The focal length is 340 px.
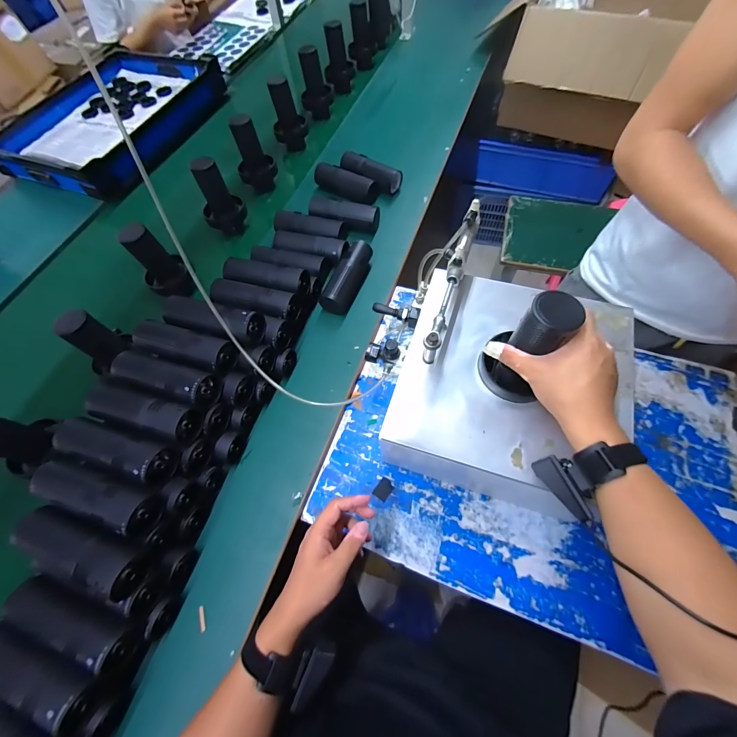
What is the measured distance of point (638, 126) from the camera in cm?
47.6

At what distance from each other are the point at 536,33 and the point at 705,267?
1040mm

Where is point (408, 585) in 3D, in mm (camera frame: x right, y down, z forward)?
(132, 721, 1135)

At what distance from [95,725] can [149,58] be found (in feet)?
6.130

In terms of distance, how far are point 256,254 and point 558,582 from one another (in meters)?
0.799

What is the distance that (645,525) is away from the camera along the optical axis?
313 millimetres

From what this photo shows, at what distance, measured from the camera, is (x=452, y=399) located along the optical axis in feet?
1.535

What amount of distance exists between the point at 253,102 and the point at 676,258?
1480 millimetres

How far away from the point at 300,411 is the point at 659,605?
0.508 meters

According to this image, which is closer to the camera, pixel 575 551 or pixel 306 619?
pixel 306 619

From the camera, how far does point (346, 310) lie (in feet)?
2.356

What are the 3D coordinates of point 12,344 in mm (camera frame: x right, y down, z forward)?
(-881, -60, 845)

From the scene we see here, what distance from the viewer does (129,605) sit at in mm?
416

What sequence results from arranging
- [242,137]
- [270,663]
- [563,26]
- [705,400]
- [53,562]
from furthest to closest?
[563,26]
[242,137]
[705,400]
[53,562]
[270,663]

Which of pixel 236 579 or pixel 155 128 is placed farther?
pixel 155 128

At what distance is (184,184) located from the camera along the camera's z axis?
1002 mm

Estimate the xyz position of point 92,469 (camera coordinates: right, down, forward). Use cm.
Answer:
(-36.1, 13.3, 44.7)

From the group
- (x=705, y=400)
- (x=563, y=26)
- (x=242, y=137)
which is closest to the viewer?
(x=705, y=400)

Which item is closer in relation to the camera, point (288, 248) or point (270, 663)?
point (270, 663)

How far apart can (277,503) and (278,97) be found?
1.033m

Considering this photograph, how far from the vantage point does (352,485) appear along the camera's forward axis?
0.575 meters

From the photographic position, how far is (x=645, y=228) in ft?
1.779

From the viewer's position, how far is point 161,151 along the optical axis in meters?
1.036
